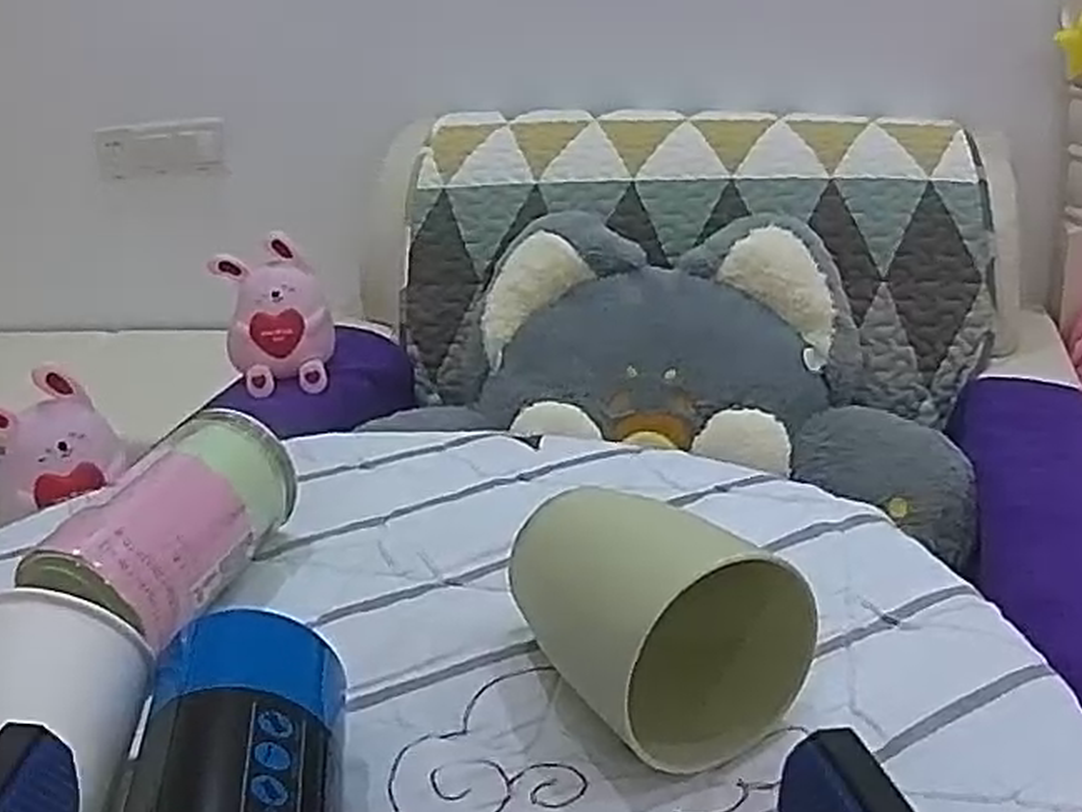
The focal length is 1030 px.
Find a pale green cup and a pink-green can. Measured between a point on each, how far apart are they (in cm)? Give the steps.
Pale green cup: at (642, 581), depth ~ 31.7 cm
Pink-green can: at (197, 506), depth ~ 43.3 cm
Gap in the image plane ~ 16.6 cm
Depth gap = 43.3 - 31.7 = 11.6 cm
Distance = sqrt(gap in the image plane**2 + depth gap**2) = sqrt(16.6**2 + 11.6**2) = 20.3 cm
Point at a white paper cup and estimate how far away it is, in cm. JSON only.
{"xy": [59, 664], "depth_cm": 30.7}
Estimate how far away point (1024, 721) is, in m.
0.32
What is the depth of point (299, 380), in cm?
107.0
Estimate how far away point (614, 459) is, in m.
0.54
